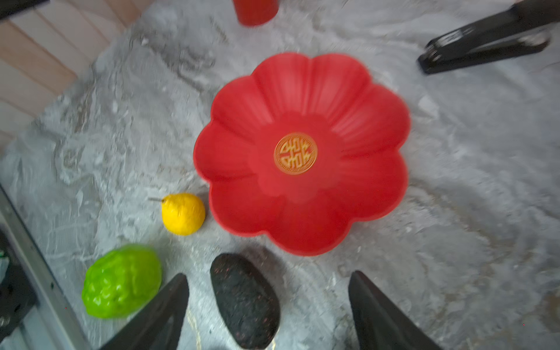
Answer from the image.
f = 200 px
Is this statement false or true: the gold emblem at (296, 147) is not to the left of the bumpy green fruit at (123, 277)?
true
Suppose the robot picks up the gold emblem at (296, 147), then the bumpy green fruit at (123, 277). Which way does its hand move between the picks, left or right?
left
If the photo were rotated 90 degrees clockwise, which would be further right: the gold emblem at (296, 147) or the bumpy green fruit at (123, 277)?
the gold emblem
